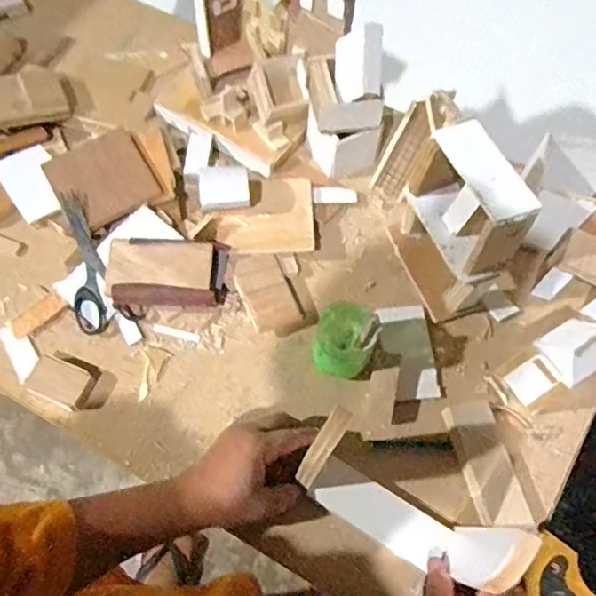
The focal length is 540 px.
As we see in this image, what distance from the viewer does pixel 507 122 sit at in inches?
37.79

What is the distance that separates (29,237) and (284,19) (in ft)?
1.217

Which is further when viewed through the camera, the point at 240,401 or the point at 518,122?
the point at 518,122

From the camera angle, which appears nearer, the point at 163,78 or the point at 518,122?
the point at 163,78

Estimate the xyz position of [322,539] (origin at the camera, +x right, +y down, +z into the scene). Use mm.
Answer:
(22, 215, 458)

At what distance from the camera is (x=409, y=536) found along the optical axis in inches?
17.88

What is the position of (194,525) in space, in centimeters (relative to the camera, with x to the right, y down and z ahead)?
(-8.1, 18.0, 40.2)

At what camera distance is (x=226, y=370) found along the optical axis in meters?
0.531

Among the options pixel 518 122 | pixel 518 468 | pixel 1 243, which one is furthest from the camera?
pixel 518 122

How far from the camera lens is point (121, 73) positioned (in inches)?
27.14

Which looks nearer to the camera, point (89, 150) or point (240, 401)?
point (240, 401)

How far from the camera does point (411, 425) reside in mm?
511

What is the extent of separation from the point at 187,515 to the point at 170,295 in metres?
0.217

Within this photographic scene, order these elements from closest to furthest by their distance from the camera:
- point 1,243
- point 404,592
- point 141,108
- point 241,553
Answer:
1. point 404,592
2. point 1,243
3. point 141,108
4. point 241,553

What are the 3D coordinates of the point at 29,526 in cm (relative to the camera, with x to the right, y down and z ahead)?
(-18.9, 16.1, 35.2)

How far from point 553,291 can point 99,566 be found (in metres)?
0.491

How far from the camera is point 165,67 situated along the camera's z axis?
69.8cm

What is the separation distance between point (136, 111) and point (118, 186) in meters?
0.108

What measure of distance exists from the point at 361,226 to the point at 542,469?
1.003 feet

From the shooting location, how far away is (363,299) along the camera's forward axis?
577 mm

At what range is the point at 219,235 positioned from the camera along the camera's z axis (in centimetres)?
57.4

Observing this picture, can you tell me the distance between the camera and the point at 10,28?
27.45 inches

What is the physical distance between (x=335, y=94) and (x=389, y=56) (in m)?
0.483
